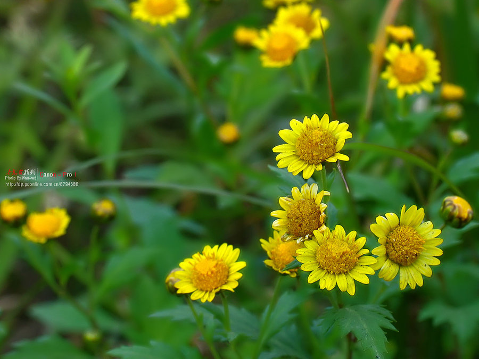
**Question:** Check which of the green stem located at 92,266 and the serrated leaf located at 281,313 is farther from the camera.
[a] the serrated leaf [b] the green stem
**Answer:** b

**Question:** Give me the direct distance from the green leaf located at 71,318 to the serrated leaf located at 281,313.
[a] 13 centimetres [b] 22 centimetres
**Answer:** a

